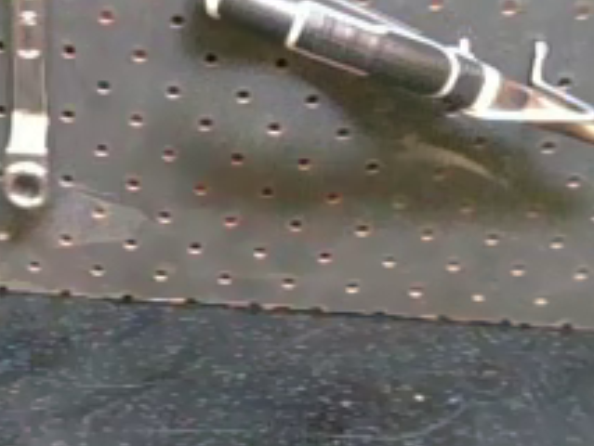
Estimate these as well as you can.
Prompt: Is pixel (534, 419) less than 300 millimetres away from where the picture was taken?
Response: nope

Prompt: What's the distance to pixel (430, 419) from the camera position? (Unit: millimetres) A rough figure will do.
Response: 348 millimetres

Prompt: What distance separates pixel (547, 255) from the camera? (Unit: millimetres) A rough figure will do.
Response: 389 millimetres

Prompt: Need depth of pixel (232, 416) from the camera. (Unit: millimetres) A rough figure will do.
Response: 332 millimetres

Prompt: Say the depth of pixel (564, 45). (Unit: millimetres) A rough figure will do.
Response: 345 millimetres

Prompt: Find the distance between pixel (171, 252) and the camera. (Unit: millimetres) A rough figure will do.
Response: 371 millimetres

